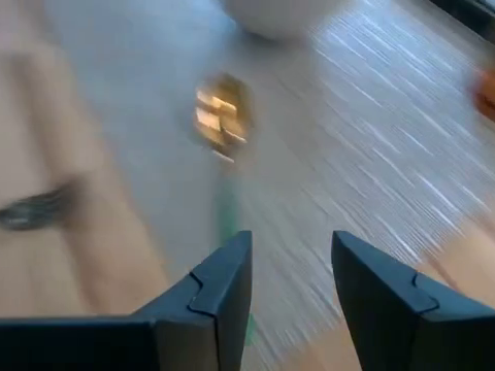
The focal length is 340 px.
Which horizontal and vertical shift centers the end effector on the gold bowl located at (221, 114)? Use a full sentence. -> Along its own axes, the gripper should go toward the gold bowl located at (221, 114) by 1.7 inches left and 0.7 inches up.
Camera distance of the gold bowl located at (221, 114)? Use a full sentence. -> The scene depth at the gold bowl located at (221, 114) is 9.7 inches.
